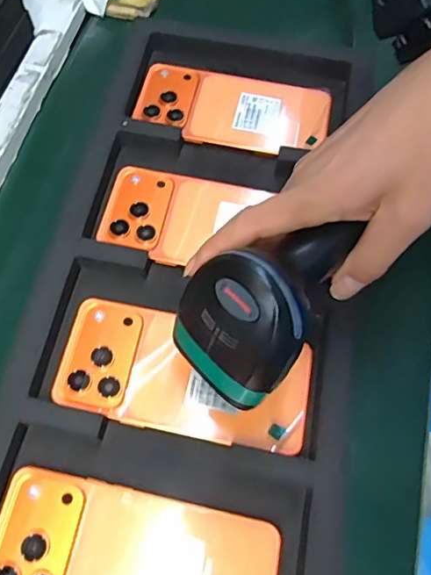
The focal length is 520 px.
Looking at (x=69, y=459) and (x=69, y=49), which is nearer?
(x=69, y=459)

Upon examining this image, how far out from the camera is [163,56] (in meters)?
0.464

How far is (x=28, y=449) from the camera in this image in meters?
0.325

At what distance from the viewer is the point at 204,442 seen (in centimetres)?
33.0

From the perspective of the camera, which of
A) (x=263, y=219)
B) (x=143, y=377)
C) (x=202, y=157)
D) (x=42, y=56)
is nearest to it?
(x=263, y=219)

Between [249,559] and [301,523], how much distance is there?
0.036 metres

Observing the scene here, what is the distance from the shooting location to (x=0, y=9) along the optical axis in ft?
1.516

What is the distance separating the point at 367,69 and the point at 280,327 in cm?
29.3

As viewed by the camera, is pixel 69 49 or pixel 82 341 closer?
pixel 82 341

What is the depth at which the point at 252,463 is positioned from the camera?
12.79 inches

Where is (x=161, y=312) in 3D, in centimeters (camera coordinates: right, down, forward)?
(-3.8, 1.7, 35.9)

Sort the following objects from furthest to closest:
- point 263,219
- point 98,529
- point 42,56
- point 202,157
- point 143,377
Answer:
point 42,56 → point 202,157 → point 143,377 → point 98,529 → point 263,219

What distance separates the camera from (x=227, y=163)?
42.8 cm

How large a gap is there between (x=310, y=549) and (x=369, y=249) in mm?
177

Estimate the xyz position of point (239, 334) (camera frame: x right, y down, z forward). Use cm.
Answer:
(1.1, 2.3, 25.9)

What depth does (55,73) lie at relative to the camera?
1.654 feet

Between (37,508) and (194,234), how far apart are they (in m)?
0.208

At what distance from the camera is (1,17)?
468 mm

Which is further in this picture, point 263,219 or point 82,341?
point 82,341

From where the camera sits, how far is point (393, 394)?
0.417 meters

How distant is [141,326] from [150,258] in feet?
0.174

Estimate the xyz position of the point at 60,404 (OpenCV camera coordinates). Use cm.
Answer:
(-10.0, 7.4, 33.1)

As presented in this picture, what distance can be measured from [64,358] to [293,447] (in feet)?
0.518
